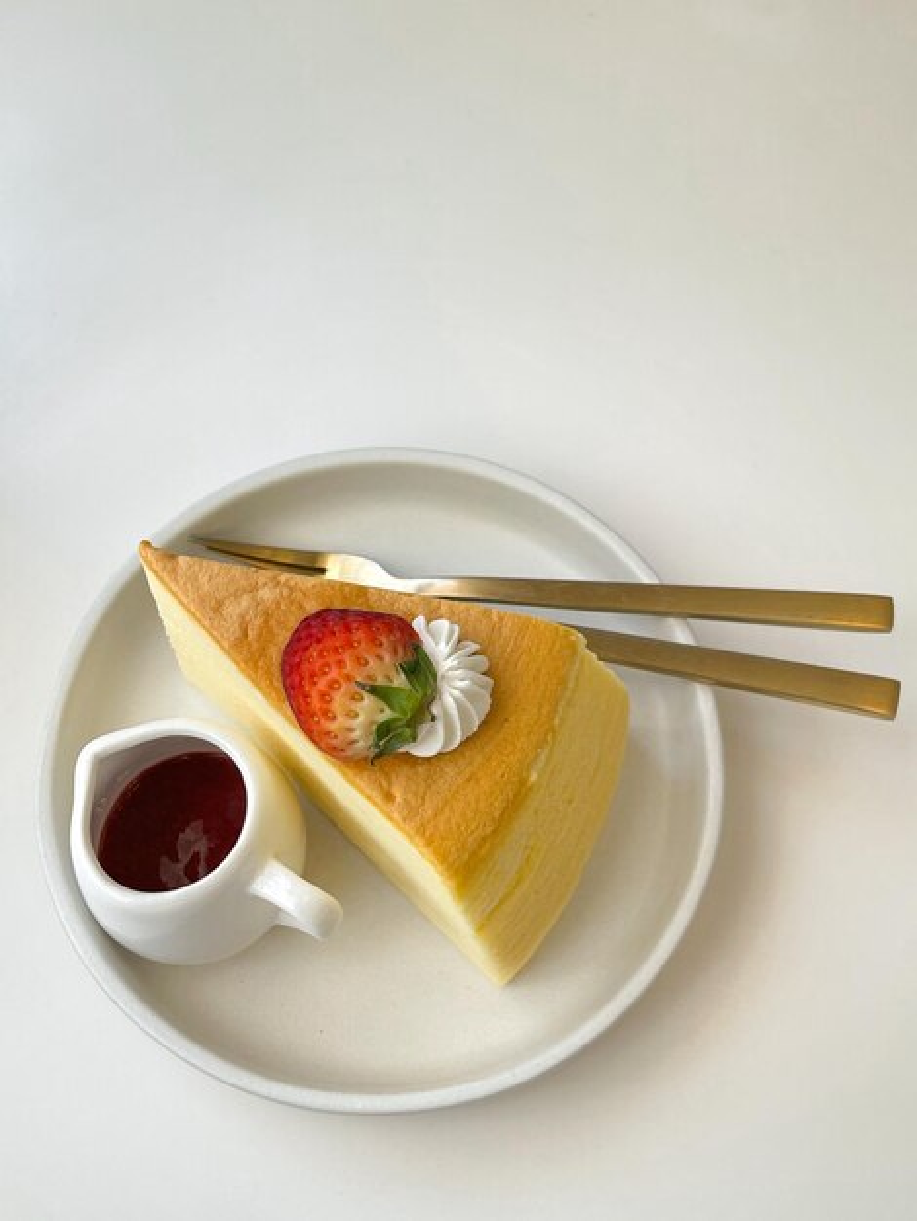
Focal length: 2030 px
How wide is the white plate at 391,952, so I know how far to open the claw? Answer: Around 0.166 metres
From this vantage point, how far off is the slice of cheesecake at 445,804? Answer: Around 0.465 metres
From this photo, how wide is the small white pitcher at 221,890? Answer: Around 0.055 metres
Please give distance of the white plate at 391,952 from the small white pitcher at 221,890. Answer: Around 0.055 metres
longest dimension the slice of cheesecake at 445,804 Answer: Around 0.128 metres
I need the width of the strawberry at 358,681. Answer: Around 0.034 metres
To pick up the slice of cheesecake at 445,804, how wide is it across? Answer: Around 0.066 metres
